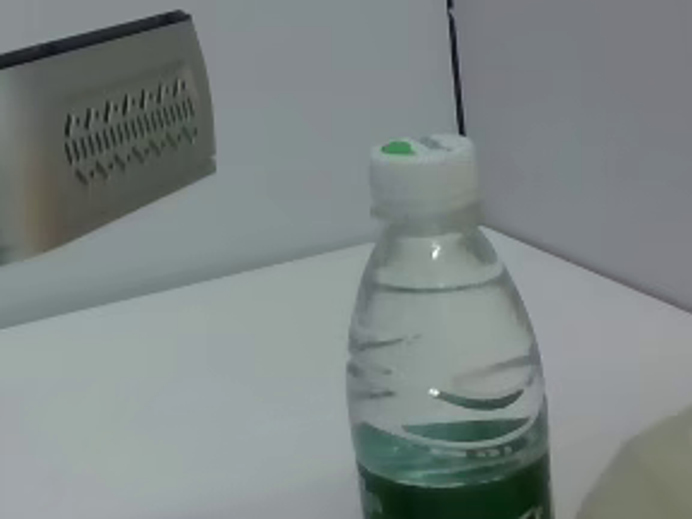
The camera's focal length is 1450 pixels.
<question>Does the white cap surpass 5 cm in width? (Y/N)</question>
<answer>N</answer>
